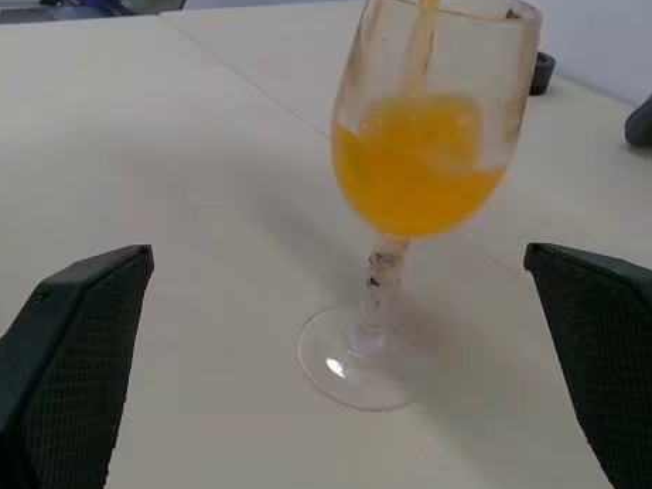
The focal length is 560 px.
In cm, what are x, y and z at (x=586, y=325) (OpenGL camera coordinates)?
(3.9, -1.2, -8.8)

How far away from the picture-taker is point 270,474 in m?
0.221

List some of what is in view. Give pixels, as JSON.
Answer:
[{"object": "glass", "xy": [426, 154]}]

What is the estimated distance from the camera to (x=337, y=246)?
338mm

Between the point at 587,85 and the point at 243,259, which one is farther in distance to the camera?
the point at 587,85

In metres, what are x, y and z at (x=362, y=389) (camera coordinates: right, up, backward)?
(0.016, -0.066, -0.260)

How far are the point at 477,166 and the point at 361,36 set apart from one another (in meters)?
0.057

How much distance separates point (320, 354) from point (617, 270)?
0.199 meters

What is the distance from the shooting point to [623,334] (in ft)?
0.259

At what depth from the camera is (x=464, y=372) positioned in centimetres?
28.0

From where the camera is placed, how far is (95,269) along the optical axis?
0.082 meters

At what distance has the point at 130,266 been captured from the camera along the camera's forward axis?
9.0 centimetres

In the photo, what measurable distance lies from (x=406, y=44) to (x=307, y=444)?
16.2 centimetres

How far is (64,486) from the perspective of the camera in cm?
6.5

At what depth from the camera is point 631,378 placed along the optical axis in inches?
3.04

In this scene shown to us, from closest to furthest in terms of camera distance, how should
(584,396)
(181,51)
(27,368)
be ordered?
(27,368) < (584,396) < (181,51)

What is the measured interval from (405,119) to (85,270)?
0.119m

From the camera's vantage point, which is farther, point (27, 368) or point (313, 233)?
point (313, 233)
